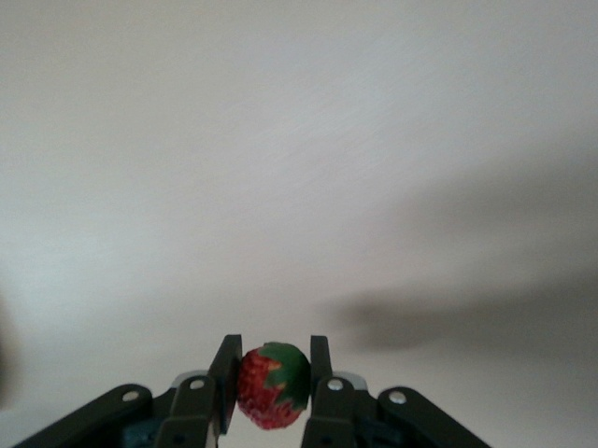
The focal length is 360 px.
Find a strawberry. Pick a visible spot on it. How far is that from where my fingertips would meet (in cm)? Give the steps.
Where the fingertips would meet: at (277, 356), depth ≈ 16.4 cm
Strawberry: at (272, 384), depth ≈ 13.7 cm
Forward = object depth - fingertip depth = 13.7 - 16.4 = -2.7 cm
Right of the fingertips ≈ 0.0 cm
Down from the fingertips ≈ 0.1 cm
Total distance = √(forward² + right² + down²) = √((-2.7)² + 0.0² + 0.1²) = 2.7 cm
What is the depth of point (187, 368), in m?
0.279
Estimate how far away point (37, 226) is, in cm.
31.8
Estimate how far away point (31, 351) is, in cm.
35.8
